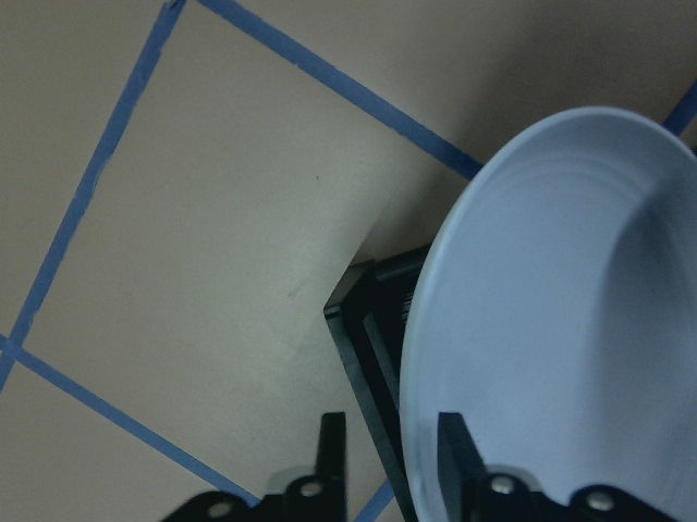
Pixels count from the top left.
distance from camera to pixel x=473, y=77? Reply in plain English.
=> That's 24.2 cm.
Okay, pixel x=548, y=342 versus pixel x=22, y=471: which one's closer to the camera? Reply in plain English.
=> Pixel x=548, y=342, I think.
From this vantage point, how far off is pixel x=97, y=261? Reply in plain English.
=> Close to 28.7 cm.
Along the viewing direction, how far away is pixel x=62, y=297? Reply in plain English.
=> Close to 29.4 cm.
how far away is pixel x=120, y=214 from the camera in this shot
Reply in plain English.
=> It's roughly 27.9 cm from the lens.
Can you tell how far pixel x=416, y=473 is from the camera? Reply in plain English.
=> Depth: 14.5 cm.
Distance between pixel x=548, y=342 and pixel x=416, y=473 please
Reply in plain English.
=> Straight line: 8.8 cm.
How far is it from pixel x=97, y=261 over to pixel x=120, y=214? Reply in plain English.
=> I'd say 3.2 cm.
